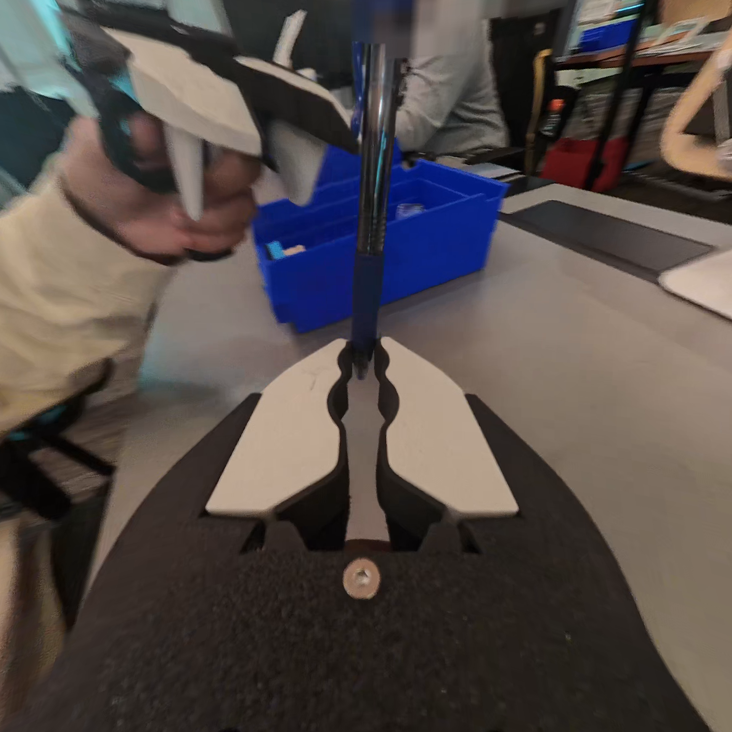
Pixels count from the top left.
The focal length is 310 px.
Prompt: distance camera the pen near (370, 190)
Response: Approx. 10.1 centimetres

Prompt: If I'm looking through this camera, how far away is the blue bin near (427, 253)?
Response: Approx. 36.6 centimetres

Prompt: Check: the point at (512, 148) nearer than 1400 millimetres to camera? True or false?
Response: True

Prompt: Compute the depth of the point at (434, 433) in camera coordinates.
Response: Approx. 8.1 centimetres

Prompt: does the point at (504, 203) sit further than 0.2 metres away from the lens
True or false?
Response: True

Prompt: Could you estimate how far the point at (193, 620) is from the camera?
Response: Approx. 4.4 centimetres

